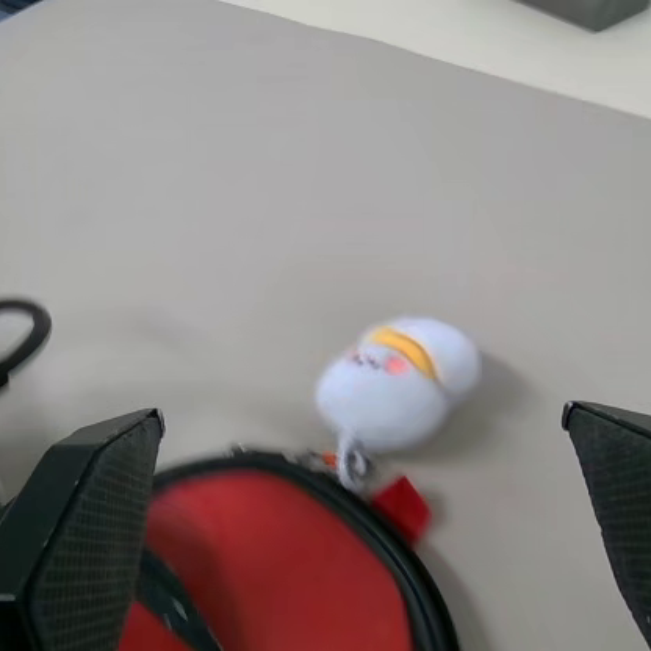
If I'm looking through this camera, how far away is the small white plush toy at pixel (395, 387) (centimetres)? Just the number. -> 24.3
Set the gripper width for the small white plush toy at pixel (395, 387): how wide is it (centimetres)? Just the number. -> 6.8
